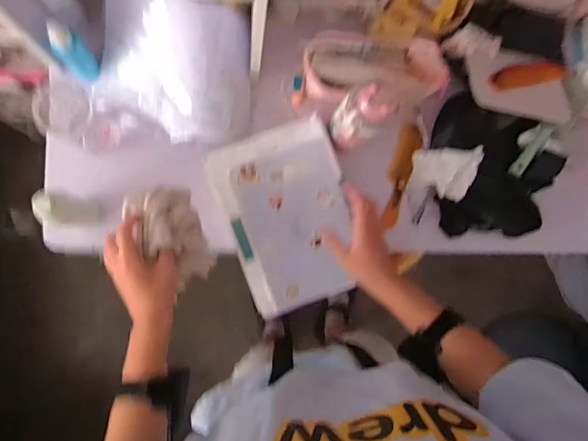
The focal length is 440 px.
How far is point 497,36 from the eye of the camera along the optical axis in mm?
788

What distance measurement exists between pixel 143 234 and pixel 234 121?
11.37 inches

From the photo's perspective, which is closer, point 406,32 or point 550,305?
point 406,32

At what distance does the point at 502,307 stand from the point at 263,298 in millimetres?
1095

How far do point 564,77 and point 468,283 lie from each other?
2.866 ft

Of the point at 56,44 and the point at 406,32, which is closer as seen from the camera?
the point at 56,44

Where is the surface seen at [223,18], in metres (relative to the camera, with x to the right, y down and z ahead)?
(-0.107, -0.307, 0.667)

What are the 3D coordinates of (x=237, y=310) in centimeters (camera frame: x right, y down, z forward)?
(-16.6, 26.7, 130.5)

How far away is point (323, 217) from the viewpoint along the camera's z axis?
734mm

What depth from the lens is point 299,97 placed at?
78.5 centimetres

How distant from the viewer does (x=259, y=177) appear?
2.381ft

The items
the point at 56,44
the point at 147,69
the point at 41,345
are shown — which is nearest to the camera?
the point at 56,44

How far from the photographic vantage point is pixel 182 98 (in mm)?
726

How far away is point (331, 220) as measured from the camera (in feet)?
2.40

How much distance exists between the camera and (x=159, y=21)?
0.69 m

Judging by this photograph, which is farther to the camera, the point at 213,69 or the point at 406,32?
the point at 406,32

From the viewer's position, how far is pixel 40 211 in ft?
1.96

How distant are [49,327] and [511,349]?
1.53m

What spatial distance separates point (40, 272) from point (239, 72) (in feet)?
3.40

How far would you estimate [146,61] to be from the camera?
719 mm

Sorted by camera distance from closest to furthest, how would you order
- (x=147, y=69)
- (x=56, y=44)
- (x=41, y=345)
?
(x=56, y=44) < (x=147, y=69) < (x=41, y=345)

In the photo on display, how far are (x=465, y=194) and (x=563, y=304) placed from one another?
0.90 m

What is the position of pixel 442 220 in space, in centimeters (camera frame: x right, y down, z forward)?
(27.6, 0.1, 81.7)
